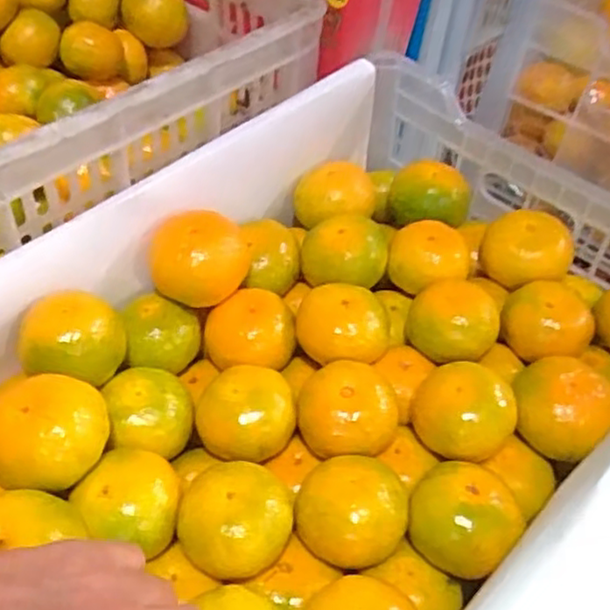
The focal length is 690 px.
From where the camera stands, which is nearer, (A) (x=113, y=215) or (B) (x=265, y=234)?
(A) (x=113, y=215)

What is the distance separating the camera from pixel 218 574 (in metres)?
0.37

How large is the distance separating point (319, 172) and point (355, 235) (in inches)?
3.23

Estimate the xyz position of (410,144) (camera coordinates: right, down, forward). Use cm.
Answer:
(10.2, -15.5, 66.8)

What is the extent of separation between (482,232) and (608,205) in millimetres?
99

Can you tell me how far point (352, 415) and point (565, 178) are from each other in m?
0.28

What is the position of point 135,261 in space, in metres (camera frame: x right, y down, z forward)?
(-0.119, -0.031, 0.488)

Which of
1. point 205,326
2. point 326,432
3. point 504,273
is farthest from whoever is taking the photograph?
point 504,273

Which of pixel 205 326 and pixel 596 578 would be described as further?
pixel 205 326

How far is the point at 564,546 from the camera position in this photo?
12.28 inches

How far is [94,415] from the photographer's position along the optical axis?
386mm

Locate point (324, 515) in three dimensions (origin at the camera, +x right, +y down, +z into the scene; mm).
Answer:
(11, 116, 381)

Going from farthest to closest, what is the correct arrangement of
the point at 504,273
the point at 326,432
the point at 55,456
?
the point at 504,273, the point at 326,432, the point at 55,456

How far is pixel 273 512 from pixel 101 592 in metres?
0.13

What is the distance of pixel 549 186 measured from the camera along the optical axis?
550 millimetres

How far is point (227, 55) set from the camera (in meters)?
0.55

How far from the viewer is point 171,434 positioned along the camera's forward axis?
428 millimetres

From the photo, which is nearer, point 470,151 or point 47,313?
point 47,313

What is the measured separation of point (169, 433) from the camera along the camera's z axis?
16.84 inches

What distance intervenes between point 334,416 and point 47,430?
6.44 inches

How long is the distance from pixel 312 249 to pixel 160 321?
12.5 cm

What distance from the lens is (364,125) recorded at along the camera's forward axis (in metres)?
0.60

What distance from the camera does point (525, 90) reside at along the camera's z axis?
2.394ft
